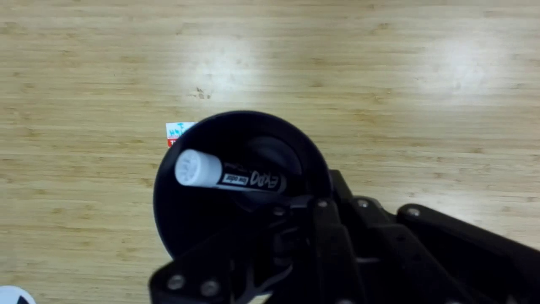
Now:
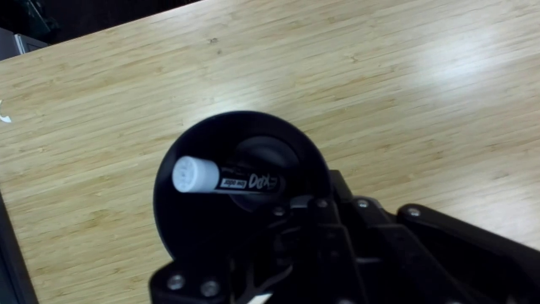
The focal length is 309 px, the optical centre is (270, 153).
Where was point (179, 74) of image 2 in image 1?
out of view
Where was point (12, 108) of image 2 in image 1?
out of view
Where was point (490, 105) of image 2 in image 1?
[326, 23]
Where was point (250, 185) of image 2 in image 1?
moved
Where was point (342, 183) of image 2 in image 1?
on the gripper
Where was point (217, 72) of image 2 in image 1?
out of view
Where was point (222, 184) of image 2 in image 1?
moved
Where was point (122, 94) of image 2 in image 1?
out of view
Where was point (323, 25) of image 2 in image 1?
out of view
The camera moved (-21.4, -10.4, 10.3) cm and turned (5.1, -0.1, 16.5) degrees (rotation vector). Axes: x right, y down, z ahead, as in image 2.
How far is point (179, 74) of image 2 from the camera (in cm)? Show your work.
In image 1: out of view, so can't triangulate
Depth by eye ≈ 34.4 cm
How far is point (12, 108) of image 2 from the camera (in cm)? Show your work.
In image 1: out of view, so can't triangulate
Depth by eye ≈ 35.0 cm
